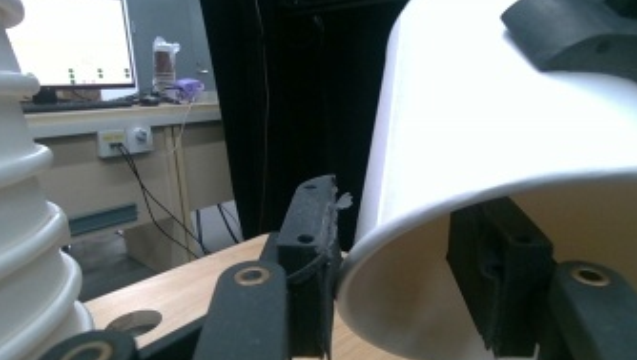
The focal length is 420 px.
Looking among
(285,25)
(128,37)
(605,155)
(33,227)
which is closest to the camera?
(605,155)

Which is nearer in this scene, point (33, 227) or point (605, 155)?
point (605, 155)

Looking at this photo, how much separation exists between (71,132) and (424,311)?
1.45 meters

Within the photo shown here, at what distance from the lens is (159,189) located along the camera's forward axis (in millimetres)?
1553

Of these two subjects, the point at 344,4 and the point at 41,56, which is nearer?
the point at 344,4

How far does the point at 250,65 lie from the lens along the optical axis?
1.38m

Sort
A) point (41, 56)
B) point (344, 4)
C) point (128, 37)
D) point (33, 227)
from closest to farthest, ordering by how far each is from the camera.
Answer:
point (33, 227)
point (344, 4)
point (41, 56)
point (128, 37)

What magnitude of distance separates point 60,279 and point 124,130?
1.48 metres

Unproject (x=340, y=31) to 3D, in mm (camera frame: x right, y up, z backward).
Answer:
(70, 454, -1269)

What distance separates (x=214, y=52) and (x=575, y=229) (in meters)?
1.33

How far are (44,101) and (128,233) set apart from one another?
2.275 feet

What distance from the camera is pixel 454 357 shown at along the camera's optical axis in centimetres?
13.0

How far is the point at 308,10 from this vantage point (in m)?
1.28

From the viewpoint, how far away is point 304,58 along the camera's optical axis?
4.491 feet

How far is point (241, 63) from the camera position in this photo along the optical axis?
137.6cm

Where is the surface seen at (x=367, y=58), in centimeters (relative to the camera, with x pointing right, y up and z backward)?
(14.7, 36.3, -123.2)

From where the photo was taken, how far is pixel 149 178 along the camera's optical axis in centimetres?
152.0

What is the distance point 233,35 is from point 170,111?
1.275ft

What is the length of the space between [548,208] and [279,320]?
0.374 feet

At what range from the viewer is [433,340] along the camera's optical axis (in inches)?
5.32

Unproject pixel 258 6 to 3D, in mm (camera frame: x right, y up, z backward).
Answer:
(-183, 536, -1305)

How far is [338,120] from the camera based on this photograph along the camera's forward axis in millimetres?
1369

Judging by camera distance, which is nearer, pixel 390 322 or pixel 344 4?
pixel 390 322
